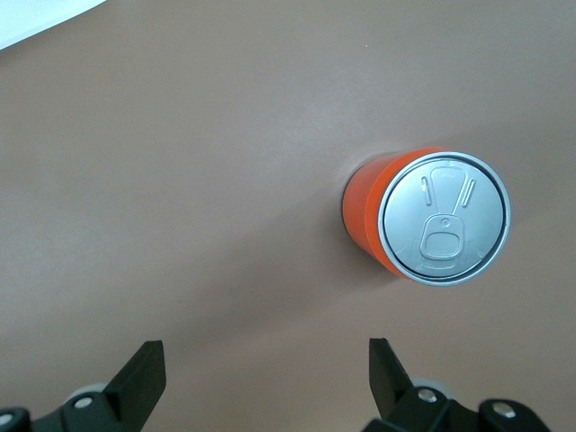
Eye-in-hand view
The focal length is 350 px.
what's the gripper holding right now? nothing, it's empty
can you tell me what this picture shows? an orange can with a silver pull-tab top stands on a plain brownish-grey surface, with two black gripper fingers at the bottom and a pale white edge in the top left corner.
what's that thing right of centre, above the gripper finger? an orange can with a silver top
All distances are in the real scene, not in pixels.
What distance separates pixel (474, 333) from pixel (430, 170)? Estimated: 40.8 centimetres.
